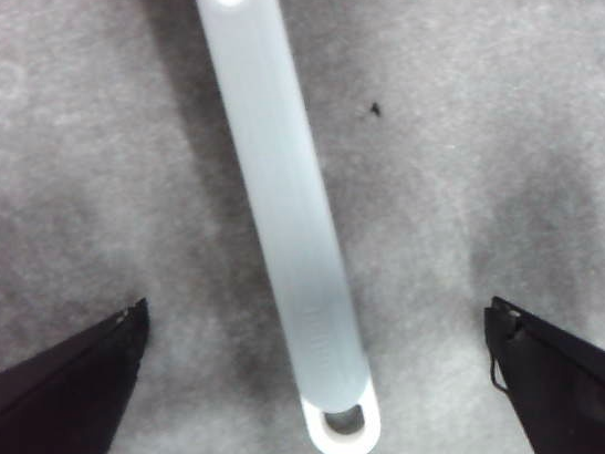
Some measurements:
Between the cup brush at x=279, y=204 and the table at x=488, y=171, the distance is 61 mm.
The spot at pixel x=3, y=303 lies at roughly 137 mm from the camera.
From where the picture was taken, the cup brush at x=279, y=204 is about 122 mm away.
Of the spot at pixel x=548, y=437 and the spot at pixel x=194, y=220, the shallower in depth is the spot at pixel x=548, y=437.
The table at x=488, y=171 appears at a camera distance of 139 mm.
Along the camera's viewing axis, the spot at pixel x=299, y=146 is 124 mm out.
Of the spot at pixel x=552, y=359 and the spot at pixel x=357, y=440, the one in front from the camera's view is the spot at pixel x=552, y=359.
